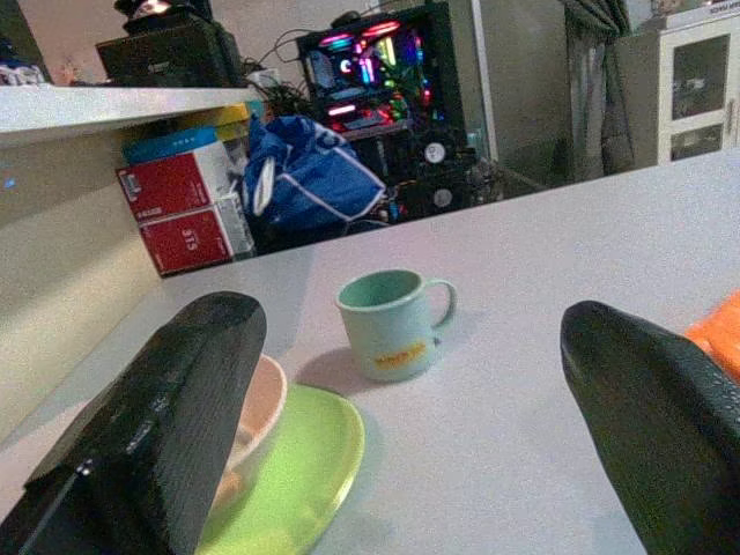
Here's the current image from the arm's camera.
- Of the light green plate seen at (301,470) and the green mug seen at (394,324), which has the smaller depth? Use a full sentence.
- Between the green mug seen at (394,324) and the light green plate seen at (301,470), the nearer to the camera turns out to be the light green plate.
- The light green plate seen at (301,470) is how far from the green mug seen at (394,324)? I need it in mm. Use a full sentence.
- The segment joining the green mug seen at (394,324) and the light green plate seen at (301,470) has a length of 131 mm.
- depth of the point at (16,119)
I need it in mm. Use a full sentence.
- The camera sees the point at (16,119) at a depth of 404 mm.
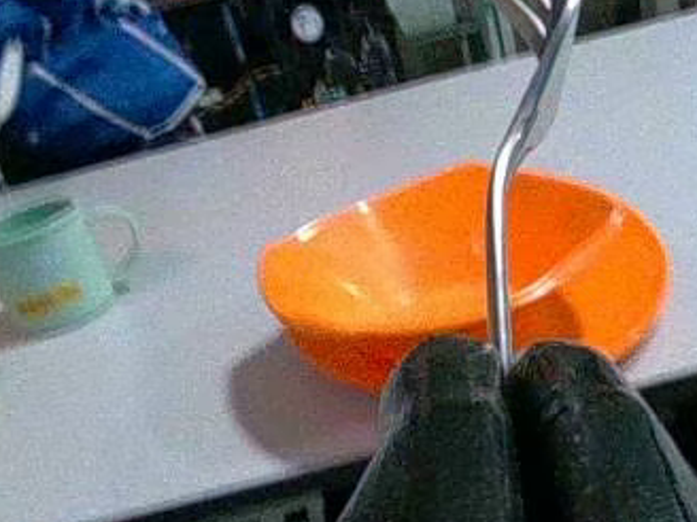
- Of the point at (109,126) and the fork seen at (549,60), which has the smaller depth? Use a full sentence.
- Between the fork seen at (549,60) and the point at (109,126), the nearer to the camera turns out to be the fork seen at (549,60).
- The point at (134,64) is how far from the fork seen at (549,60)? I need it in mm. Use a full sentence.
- The segment joining the fork seen at (549,60) and the point at (134,64) has a length of 1098 mm.
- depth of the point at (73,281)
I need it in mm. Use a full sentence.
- The camera sees the point at (73,281) at a depth of 618 mm.
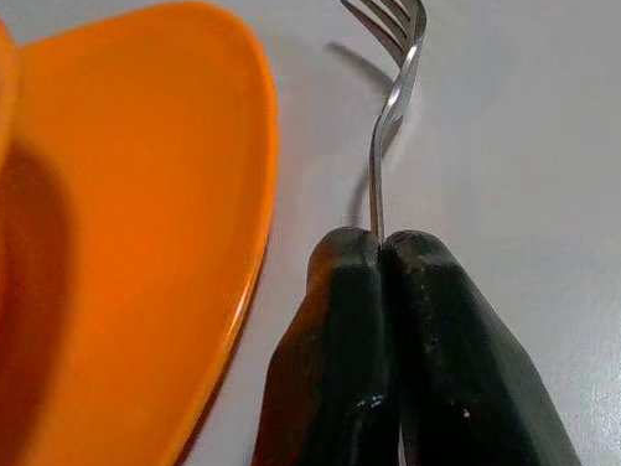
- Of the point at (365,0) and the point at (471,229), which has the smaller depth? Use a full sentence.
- Between the point at (471,229) and the point at (365,0), the nearer to the camera turns out to be the point at (471,229).
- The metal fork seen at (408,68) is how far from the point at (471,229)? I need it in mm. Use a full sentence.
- The segment joining the point at (471,229) and the metal fork seen at (408,68) has a length of 50 mm.
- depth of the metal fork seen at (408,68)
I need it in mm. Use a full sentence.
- The camera sees the metal fork seen at (408,68) at a depth of 137 mm.
